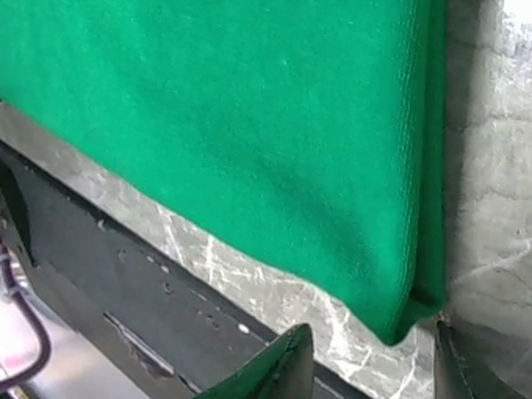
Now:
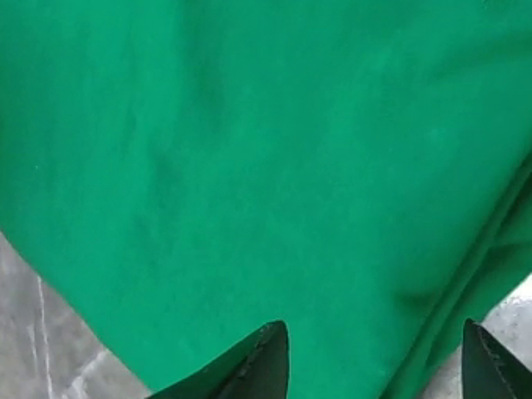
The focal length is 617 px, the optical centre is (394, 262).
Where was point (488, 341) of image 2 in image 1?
on the gripper
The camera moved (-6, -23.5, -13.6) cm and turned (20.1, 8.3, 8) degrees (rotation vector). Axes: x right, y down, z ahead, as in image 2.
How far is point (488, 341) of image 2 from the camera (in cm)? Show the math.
Match in image 1: it moves with the camera, so can't triangulate
Depth ≈ 13.1 cm
